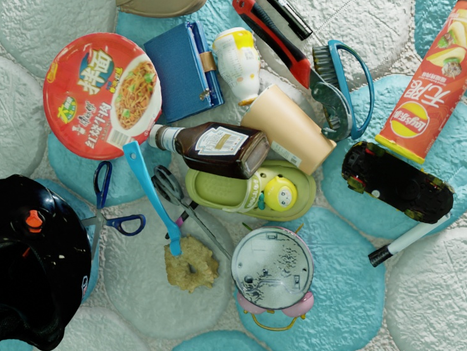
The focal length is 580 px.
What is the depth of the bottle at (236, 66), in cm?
84.3
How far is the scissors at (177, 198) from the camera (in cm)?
85.9
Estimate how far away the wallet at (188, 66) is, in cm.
87.2
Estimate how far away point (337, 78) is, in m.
0.781
